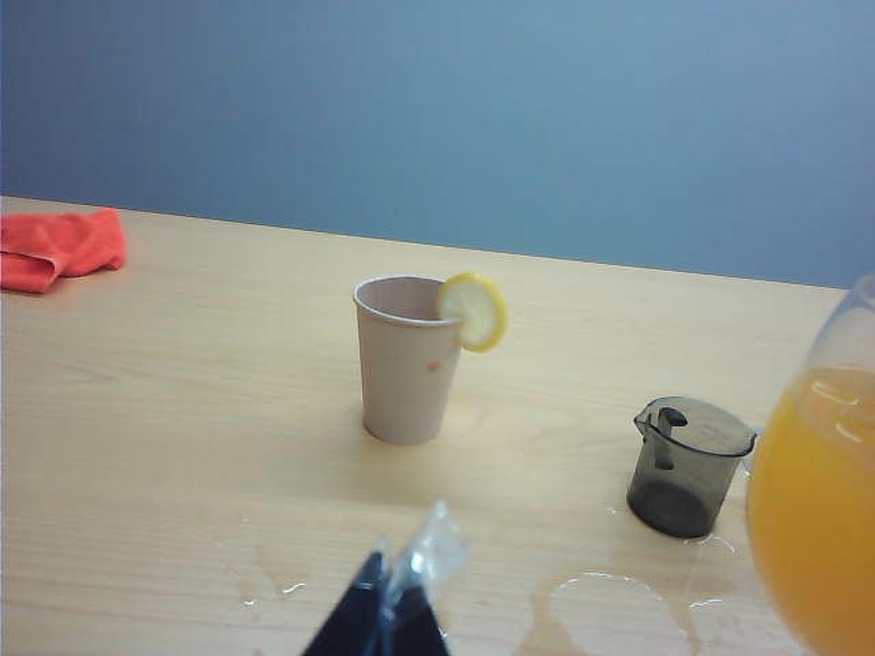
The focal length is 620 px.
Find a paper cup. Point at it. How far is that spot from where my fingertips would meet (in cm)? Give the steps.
Where the fingertips would meet: pixel (388, 578), depth ~ 9.5 cm
Paper cup: pixel (408, 347), depth ~ 36.3 cm
Ahead = object depth - fingertip depth = 36.3 - 9.5 = 26.8 cm
Right of the fingertips ~ -1.5 cm
Down from the fingertips ~ -2.7 cm
Total distance = sqrt(ahead**2 + right**2 + down**2) = sqrt(26.8**2 + (-1.5)**2 + (-2.7)**2) = 27.0 cm
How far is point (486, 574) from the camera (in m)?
0.314
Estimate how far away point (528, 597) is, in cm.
30.4
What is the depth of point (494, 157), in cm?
74.1
